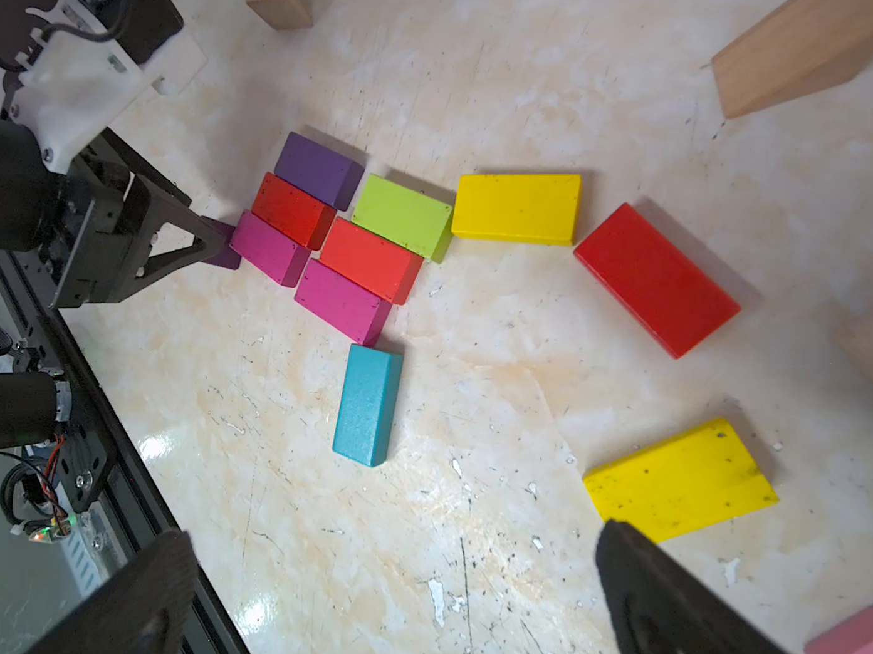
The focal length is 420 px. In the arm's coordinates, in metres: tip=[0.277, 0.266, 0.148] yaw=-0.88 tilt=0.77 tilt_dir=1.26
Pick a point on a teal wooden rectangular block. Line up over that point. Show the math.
Teal wooden rectangular block: at (373, 369)
Spot straight below the gripper: (520, 459)
Offset right in the picture ≈ -0.077 m
Offset up in the picture ≈ 0.043 m
Picture right, in the arm's axes = (cos(yaw), sin(yaw)) = (cos(-0.88), sin(-0.88)) = (0.637, -0.771)
Picture up, in the arm's axes = (-sin(yaw), cos(yaw)) = (0.771, 0.637)
Move = offset right × picture right + offset up × picture up = -0.077 × (0.637, -0.771) + 0.043 × (0.771, 0.637) = (-0.016, 0.087) m
New position = tip + move = (0.277, 0.266) + (-0.016, 0.087) = (0.261, 0.353) m
Length of the move = √((-0.016)² + 0.087²) = 0.088 m
Lined up before the move (within 0.02 m)? 0.088 ≥ 0.02, so no
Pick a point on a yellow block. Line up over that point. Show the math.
Yellow block: at (690, 484)
Spot straight below the gripper: (520, 459)
Offset right in the picture ≈ 0.070 m
Offset up in the picture ≈ -0.002 m
Picture right, in the arm's axes = (cos(yaw), sin(yaw)) = (cos(-0.88), sin(-0.88)) = (0.637, -0.771)
Picture up, in the arm's axes = (-sin(yaw), cos(yaw)) = (0.771, 0.637)
Move = offset right × picture right + offset up × picture up = 0.070 × (0.637, -0.771) + (-0.002) × (0.771, 0.637) = (0.043, -0.055) m
New position = tip + move = (0.277, 0.266) + (0.043, -0.055) = (0.320, 0.211) m
Length of the move = √(0.043² + (-0.055)²) = 0.070 m
Lined up before the move (within 0.02 m)? 0.070 ≥ 0.02, so no
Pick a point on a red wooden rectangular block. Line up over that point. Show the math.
Red wooden rectangular block: at (289, 210)
Spot straight below the gripper: (520, 459)
Offset right in the picture ≈ -0.141 m
Offset up in the picture ≈ 0.143 m
Picture right, in the arm's axes = (cos(yaw), sin(yaw)) = (cos(-0.88), sin(-0.88)) = (0.637, -0.771)
Picture up, in the arm's axes = (-sin(yaw), cos(yaw)) = (0.771, 0.637)
Move = offset right × picture right + offset up × picture up = -0.141 × (0.637, -0.771) + 0.143 × (0.771, 0.637) = (0.020, 0.200) m
New position = tip + move = (0.277, 0.266) + (0.020, 0.200) = (0.297, 0.466) m
Length of the move = √(0.020² + 0.200²) = 0.201 m
Lined up before the move (within 0.02 m)? 0.201 ≥ 0.02, so no
